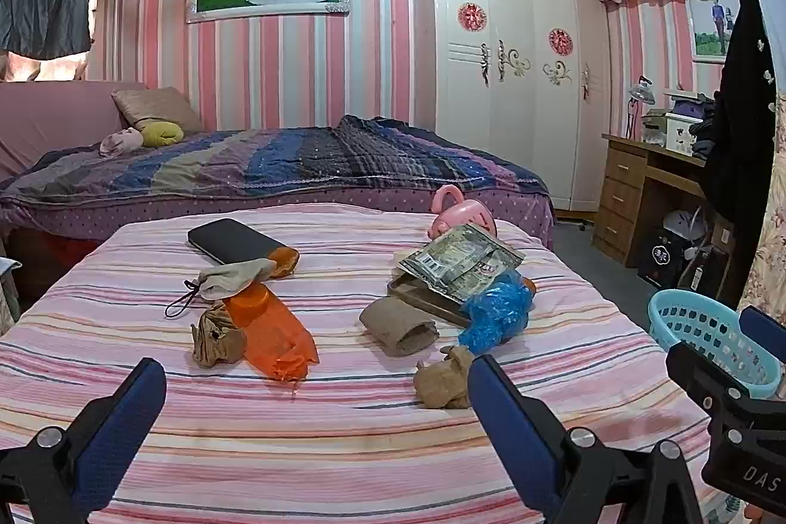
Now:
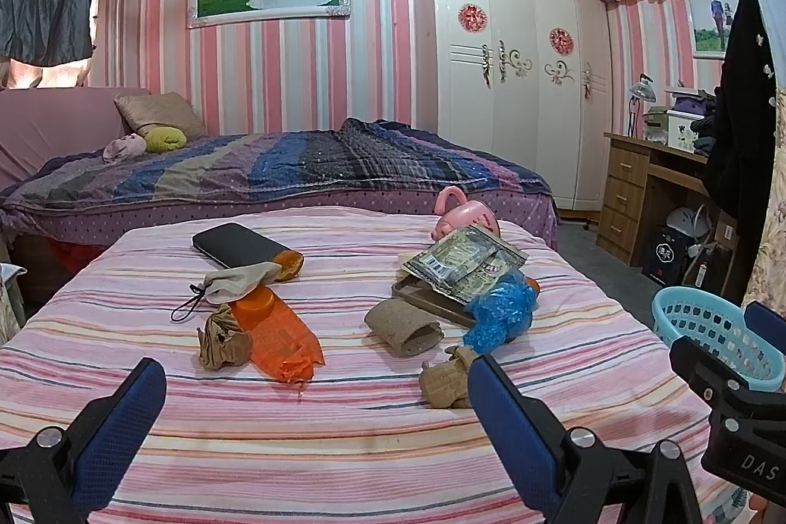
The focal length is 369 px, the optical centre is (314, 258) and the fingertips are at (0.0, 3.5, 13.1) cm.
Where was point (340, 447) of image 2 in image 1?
[333, 446]
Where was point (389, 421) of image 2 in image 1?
[382, 421]
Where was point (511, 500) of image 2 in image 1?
[505, 501]
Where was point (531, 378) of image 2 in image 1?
[526, 379]
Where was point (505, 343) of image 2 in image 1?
[500, 343]
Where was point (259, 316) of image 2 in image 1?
[253, 312]
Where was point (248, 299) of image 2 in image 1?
[243, 295]
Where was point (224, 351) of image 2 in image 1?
[217, 348]
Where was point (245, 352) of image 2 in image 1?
[239, 349]
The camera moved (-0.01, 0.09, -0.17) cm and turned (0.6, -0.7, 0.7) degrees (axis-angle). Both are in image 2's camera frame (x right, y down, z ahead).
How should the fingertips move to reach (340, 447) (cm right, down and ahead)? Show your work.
Match in image 1: (333, 446)
Lens distortion: too large to triangulate
Depth ≈ 21.1 cm
Right of the camera ≈ 1.6 cm
Down from the camera ≈ 12.0 cm
Offset = (right, down, depth) - fingertips = (1.6, 12.0, 21.1) - (0.0, 3.5, 13.1) = (1.6, 8.5, 8.0) cm
Between the fingers? no
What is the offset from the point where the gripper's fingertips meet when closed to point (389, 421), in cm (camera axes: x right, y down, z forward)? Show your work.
Match in image 1: (382, 421)
Lens distortion: small
With the camera's turn undone = (382, 421) rotated by (-0.6, 0.7, -0.7) degrees = (389, 425)
Disparity in y = 425 - 421 = 4 px, too small to triangulate
Depth ≈ 22.0 cm
Right of the camera ≈ 4.9 cm
Down from the camera ≈ 10.7 cm
Offset = (right, down, depth) - fingertips = (4.9, 10.7, 22.0) - (0.0, 3.5, 13.1) = (4.9, 7.2, 8.9) cm
Between the fingers? no
